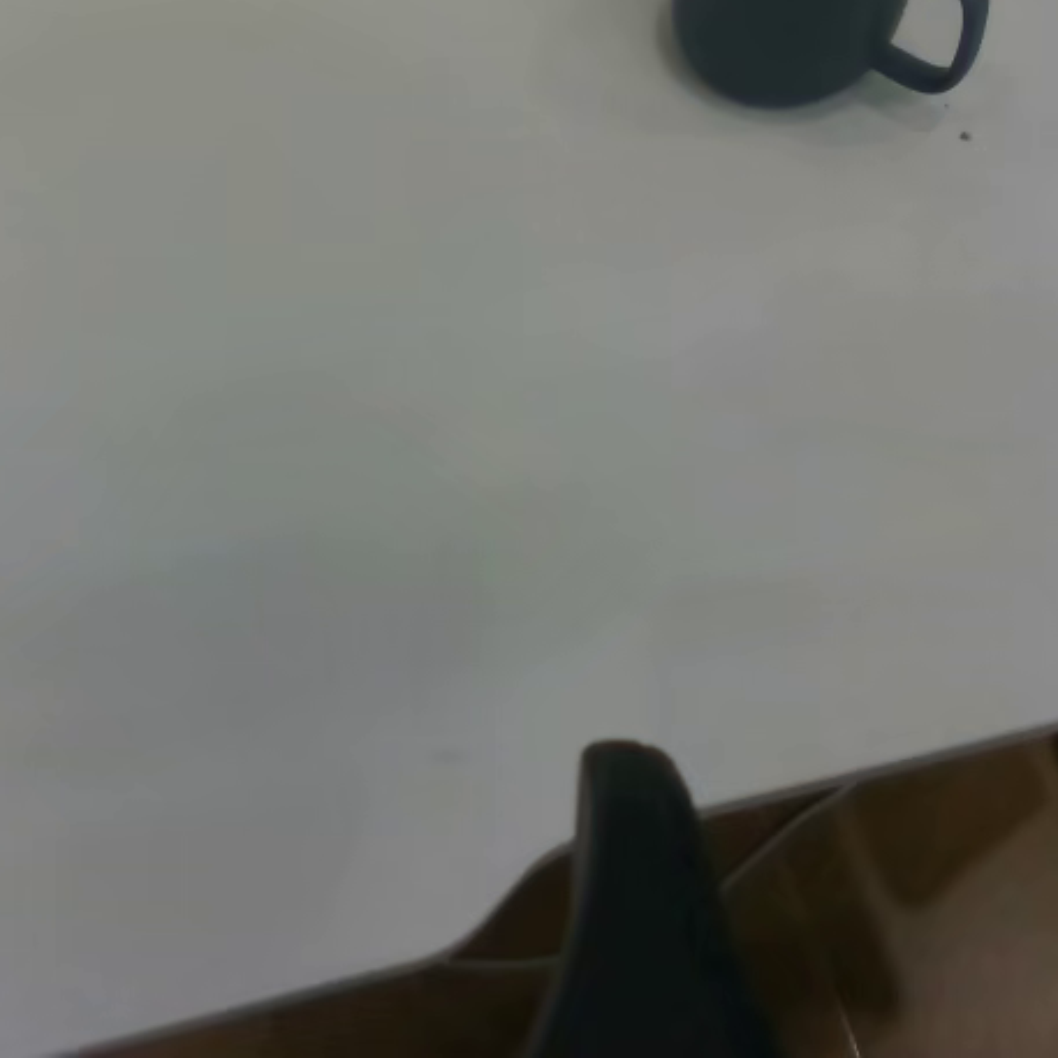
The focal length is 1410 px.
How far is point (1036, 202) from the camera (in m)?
0.572
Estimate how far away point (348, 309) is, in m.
0.551
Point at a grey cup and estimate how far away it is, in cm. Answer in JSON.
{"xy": [790, 28], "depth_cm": 55.2}
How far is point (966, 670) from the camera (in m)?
0.485
